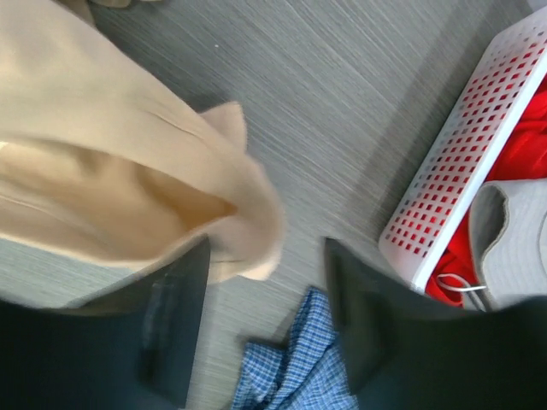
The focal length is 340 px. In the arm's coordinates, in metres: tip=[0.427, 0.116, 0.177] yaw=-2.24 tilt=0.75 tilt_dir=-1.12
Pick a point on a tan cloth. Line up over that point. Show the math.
Tan cloth: at (116, 175)
Going straight down, the gripper lands at: (203, 188)
Error right in the picture ≈ -0.064 m
Error up in the picture ≈ 0.023 m
Picture right, in the arm's axes = (cos(yaw), sin(yaw)) = (cos(-2.24), sin(-2.24)) = (-0.620, -0.784)
Picture up, in the arm's axes = (-sin(yaw), cos(yaw)) = (0.784, -0.620)
Move = error right × picture right + error up × picture up = -0.064 × (-0.620, -0.784) + 0.023 × (0.784, -0.620) = (0.058, 0.036) m
Goal = tip + move = (0.427, 0.116) + (0.058, 0.036) = (0.485, 0.152) m
Distance to move = √(0.058² + 0.036²) = 0.068 m
Already lined up (within 0.02 m)? 0.068 ≥ 0.02, so no
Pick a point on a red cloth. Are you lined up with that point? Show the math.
Red cloth: at (521, 160)
Going straight down, the gripper lands at: (203, 188)
Error right in the picture ≈ 0.256 m
Error up in the picture ≈ 0.028 m
Picture right, in the arm's axes = (cos(yaw), sin(yaw)) = (cos(-2.24), sin(-2.24)) = (-0.620, -0.784)
Picture up, in the arm's axes = (-sin(yaw), cos(yaw)) = (0.784, -0.620)
Move = error right × picture right + error up × picture up = 0.256 × (-0.620, -0.784) + 0.028 × (0.784, -0.620) = (-0.137, -0.218) m
Goal = tip + move = (0.427, 0.116) + (-0.137, -0.218) = (0.290, -0.102) m
Distance to move = √((-0.137)² + (-0.218)²) = 0.257 m
Lined up (within 0.02 m)? 0.257 ≥ 0.02, so no
